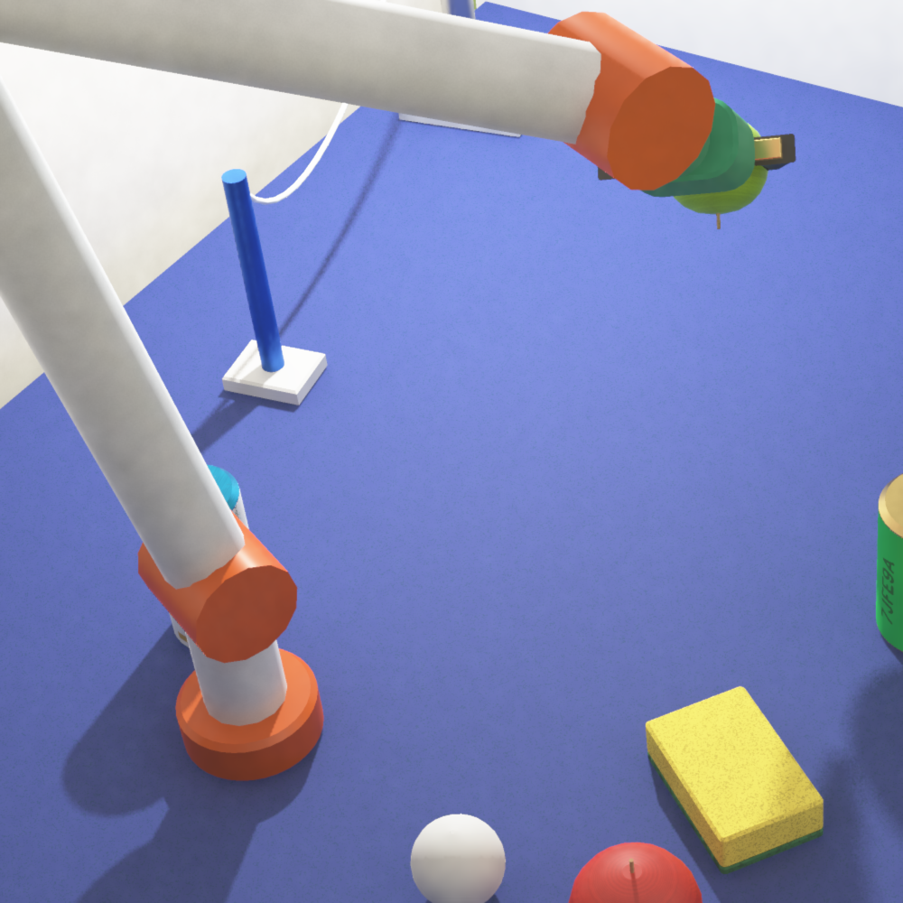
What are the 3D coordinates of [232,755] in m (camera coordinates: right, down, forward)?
(-0.139, 0.193, 1.414)

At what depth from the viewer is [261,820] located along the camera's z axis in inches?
55.44

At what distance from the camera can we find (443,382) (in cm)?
171.7

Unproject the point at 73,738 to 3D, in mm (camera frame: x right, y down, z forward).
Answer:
(-251, 191, 1479)

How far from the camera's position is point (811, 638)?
1.47 meters

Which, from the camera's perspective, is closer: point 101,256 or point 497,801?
point 497,801

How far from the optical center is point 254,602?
4.424 feet

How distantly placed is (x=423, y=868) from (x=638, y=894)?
0.450ft

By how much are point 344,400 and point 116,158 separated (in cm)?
31.1

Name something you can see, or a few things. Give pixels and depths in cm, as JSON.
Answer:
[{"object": "sponge", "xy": [734, 779], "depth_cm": 134.8}]

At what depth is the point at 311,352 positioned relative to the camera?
1.74m

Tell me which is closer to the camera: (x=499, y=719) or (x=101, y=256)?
(x=499, y=719)

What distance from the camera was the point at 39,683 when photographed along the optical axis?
1.52 m

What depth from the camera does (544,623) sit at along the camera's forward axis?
59.48 inches

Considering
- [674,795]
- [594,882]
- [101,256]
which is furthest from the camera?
[101,256]

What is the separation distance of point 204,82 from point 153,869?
0.78 metres

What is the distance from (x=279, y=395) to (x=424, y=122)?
15.37 inches

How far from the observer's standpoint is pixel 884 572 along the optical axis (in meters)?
1.42
